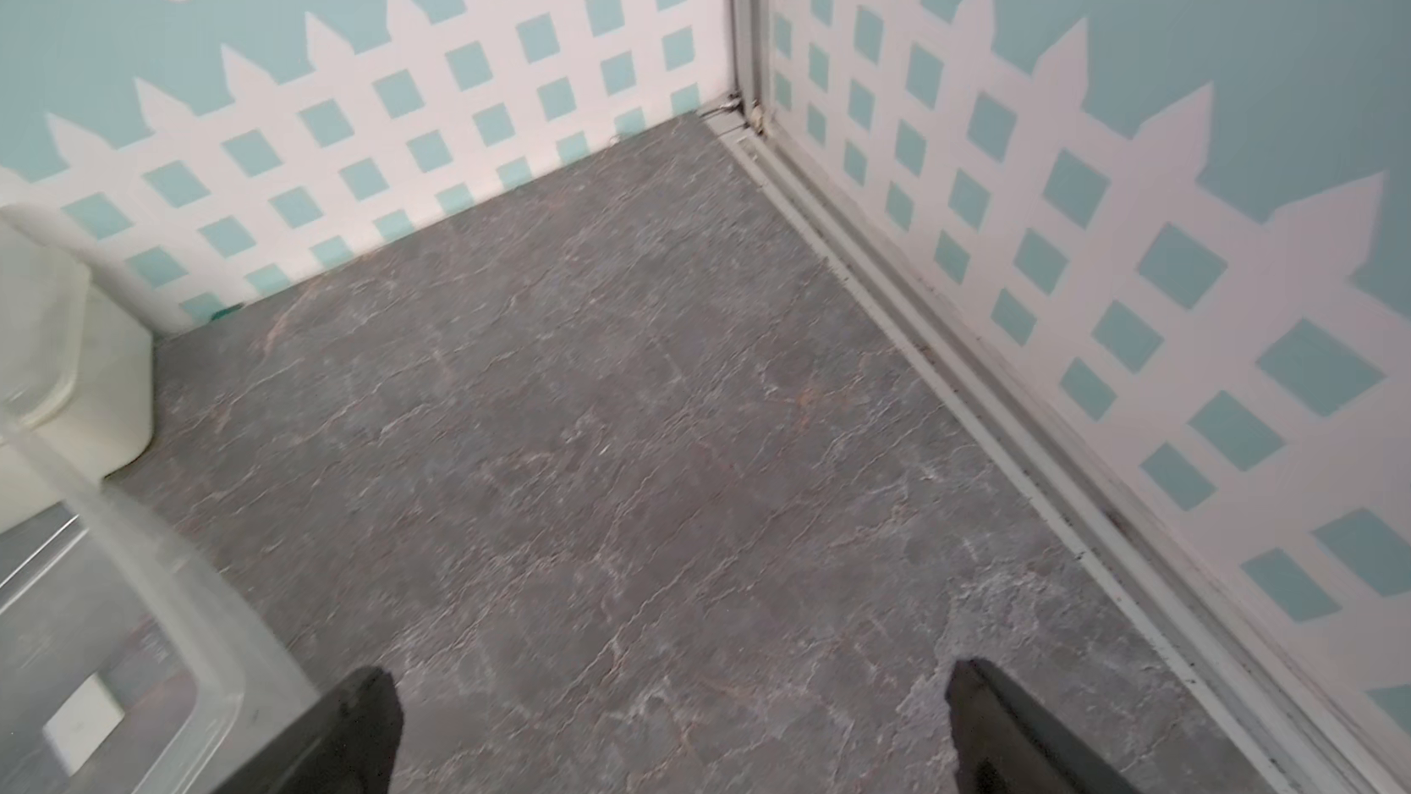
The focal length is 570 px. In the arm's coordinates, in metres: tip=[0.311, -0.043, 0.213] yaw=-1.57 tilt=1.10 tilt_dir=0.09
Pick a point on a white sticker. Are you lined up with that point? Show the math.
White sticker: at (84, 719)
Where the gripper would land, going straight down: (743, 792)
Error right in the image: about -0.371 m
Error up in the image: about 0.030 m
Image right, in the arm's axes = (cos(yaw), sin(yaw)) = (cos(-1.57), sin(-1.57)) = (0.001, -1.000)
Image up, in the arm's axes = (-sin(yaw), cos(yaw)) = (1.000, 0.001)
Move = error right * image right + error up * image up = -0.371 * (0.001, -1.000) + 0.030 * (1.000, 0.001) = (0.030, 0.371) m
Goal = tip + move = (0.311, -0.043) + (0.030, 0.371) = (0.341, 0.328) m
Distance to move = sqrt(0.030^2 + 0.371^2) = 0.372 m
Lined up (within 0.02 m)? 0.372 >= 0.02, so no
